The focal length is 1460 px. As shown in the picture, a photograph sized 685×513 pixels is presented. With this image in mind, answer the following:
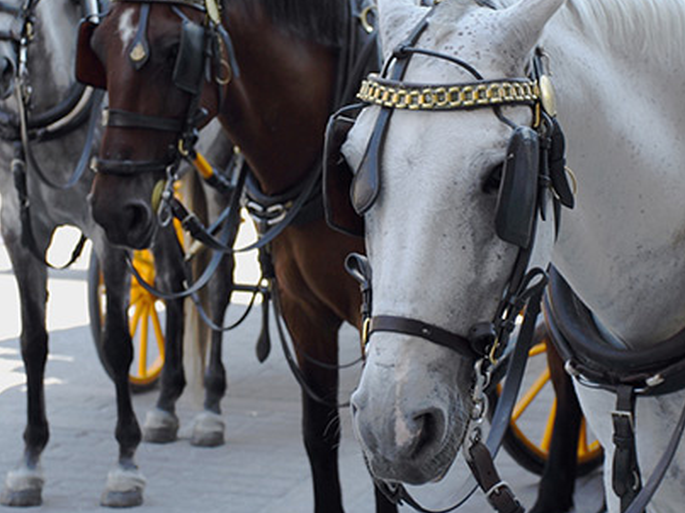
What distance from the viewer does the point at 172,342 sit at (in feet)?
19.7

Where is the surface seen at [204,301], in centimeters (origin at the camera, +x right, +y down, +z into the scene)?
(-60, 20, 642)

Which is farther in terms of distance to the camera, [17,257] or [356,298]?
[17,257]

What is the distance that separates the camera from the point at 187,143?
4.16 m

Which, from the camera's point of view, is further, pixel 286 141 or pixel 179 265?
pixel 179 265

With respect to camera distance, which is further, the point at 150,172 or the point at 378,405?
the point at 150,172

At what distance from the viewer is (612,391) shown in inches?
99.9

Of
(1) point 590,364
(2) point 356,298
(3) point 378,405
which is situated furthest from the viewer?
(2) point 356,298

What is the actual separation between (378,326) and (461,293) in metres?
0.12

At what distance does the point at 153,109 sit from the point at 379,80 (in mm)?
2075

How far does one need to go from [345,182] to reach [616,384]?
655 millimetres

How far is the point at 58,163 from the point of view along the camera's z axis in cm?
541

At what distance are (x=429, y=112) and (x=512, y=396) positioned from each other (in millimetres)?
713

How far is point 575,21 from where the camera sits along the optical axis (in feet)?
7.50

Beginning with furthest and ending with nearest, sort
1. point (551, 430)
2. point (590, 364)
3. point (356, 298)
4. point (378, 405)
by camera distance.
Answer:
point (551, 430), point (356, 298), point (590, 364), point (378, 405)

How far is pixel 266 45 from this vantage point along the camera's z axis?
4.12m

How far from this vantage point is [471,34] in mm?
2103

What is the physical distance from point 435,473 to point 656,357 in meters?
0.56

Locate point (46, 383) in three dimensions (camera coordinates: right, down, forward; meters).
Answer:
(-1.42, 0.61, 7.02)

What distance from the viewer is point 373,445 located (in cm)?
198

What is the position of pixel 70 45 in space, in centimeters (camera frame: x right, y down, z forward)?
(-101, -79, 540)

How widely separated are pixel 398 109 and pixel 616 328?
0.65 meters

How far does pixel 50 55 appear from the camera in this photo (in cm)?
529
